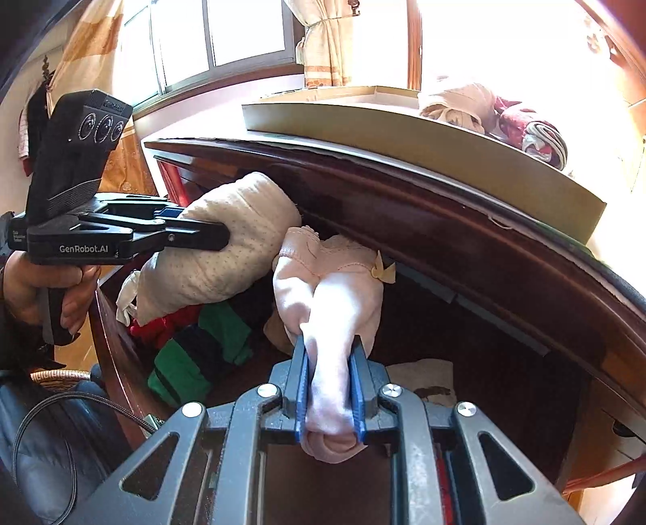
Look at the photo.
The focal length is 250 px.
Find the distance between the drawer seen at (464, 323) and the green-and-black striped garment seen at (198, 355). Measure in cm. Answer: 27.1 cm
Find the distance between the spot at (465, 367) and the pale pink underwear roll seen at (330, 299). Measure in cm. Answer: 16.6 cm
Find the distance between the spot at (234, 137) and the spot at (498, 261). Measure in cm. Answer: 25.0 cm
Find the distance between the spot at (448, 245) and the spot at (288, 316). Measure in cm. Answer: 9.7 cm
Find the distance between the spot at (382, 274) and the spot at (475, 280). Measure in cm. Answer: 5.8 cm
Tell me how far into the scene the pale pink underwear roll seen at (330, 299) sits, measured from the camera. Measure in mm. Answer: 128 mm
